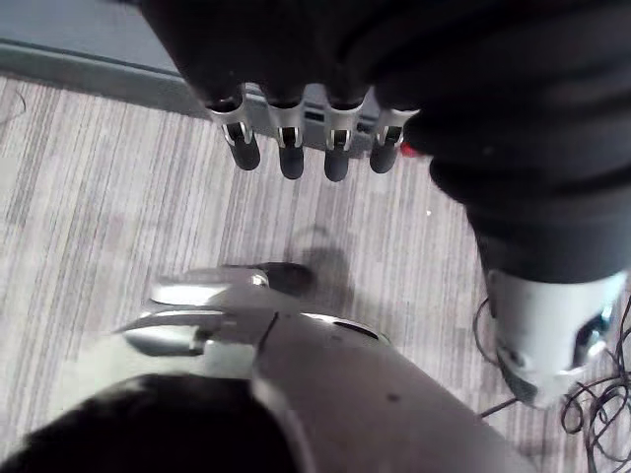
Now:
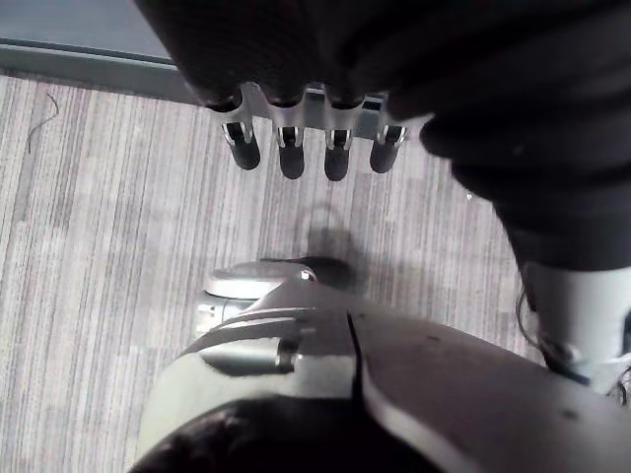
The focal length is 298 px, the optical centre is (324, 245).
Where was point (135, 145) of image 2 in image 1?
[100, 146]
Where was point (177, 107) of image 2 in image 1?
[146, 112]
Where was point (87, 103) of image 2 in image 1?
[55, 103]
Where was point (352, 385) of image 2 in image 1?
moved
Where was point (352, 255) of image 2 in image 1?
[315, 264]
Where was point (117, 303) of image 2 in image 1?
[68, 304]
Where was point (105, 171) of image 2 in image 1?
[66, 171]
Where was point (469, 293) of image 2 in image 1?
[428, 306]
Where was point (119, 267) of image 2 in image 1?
[73, 268]
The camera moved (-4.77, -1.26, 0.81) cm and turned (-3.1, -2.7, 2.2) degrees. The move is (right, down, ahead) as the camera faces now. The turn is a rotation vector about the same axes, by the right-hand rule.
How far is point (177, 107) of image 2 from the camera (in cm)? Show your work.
In image 1: (146, 112)
Lens distortion: small
Without the rotation = (146, 112) rotated by (3.1, 2.7, -2.2) degrees = (155, 103)
Parallax in x = 155 − 177 = -22 px
Pixels from centre = 155 − 324 = -169 px
Depth = (focal length × move right − pixels from centre × move ahead) ÷ parallax = (298 × (-4.77) − (-169) × 0.81) ÷ (-22) = (-1421.46 − (-136.89)) ÷ (-22) = -1284.57 ÷ (-22) = 58.4 cm
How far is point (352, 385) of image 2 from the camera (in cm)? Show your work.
In image 1: it moved, so can't triangulate
Depth ≈ 8.9 cm
